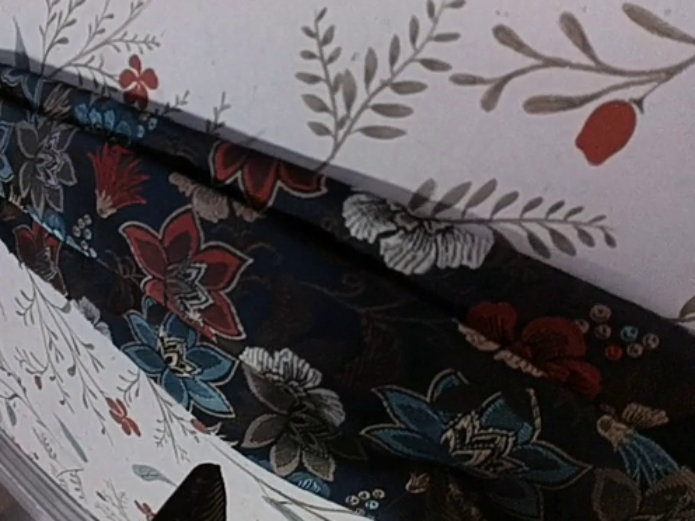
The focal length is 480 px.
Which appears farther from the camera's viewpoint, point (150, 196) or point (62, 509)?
point (62, 509)

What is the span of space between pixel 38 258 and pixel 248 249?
93 mm

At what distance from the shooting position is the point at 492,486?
0.262ft

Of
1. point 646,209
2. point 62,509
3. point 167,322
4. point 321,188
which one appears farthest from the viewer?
point 62,509

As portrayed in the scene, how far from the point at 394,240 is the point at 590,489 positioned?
2.27 inches

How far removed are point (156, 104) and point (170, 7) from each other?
23 millimetres

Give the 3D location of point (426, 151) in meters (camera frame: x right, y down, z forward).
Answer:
(0.013, -0.018, 0.078)

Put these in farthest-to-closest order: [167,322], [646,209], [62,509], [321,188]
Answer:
[62,509], [167,322], [321,188], [646,209]

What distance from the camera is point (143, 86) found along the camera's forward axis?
0.10 meters

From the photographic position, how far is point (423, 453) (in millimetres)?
85

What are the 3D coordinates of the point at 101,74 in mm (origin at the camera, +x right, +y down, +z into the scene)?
(-65, -49, 109)

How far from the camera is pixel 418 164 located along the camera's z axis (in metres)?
0.08

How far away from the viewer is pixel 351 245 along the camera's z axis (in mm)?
85

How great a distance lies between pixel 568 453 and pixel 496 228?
41 millimetres

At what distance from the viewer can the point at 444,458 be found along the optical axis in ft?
0.27

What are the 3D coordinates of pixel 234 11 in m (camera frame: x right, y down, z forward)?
(-0.022, -0.050, 0.085)

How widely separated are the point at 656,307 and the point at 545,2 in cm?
5.1

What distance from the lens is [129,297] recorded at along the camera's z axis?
11.4 centimetres

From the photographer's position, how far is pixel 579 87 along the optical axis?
63mm

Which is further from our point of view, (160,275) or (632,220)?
(160,275)

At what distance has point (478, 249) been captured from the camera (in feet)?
0.25

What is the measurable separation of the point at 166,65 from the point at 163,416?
109 millimetres

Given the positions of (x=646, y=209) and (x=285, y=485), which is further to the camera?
(x=285, y=485)
